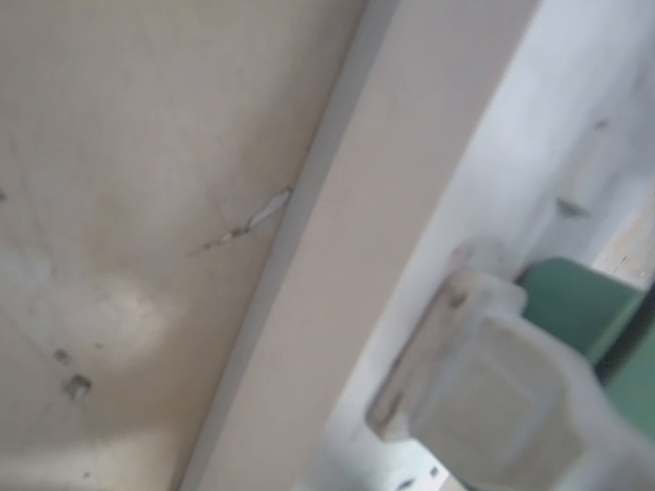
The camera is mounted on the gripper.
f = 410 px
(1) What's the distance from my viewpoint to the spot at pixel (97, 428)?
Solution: 5.6 centimeters.
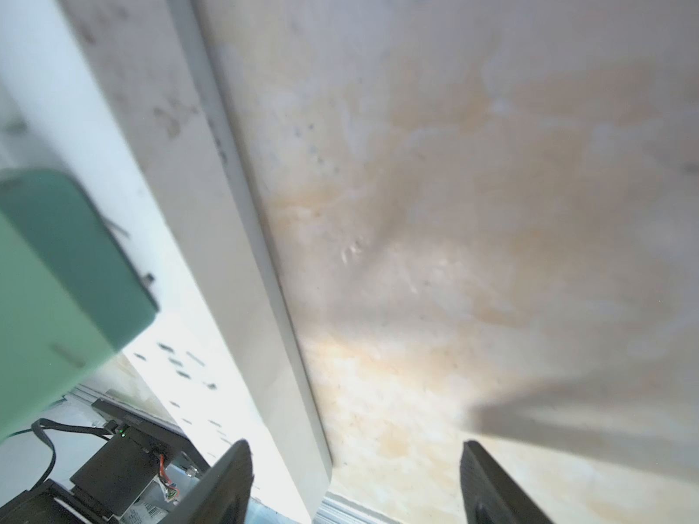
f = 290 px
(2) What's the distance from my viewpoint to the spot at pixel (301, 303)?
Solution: 9.7 centimeters.
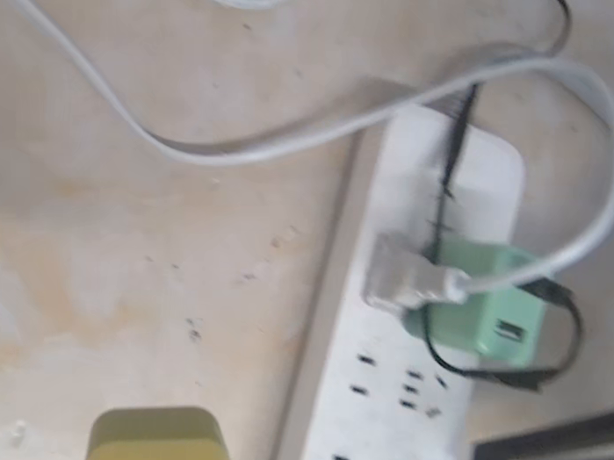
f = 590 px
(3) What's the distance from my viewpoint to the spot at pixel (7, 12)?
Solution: 21.8 centimeters.
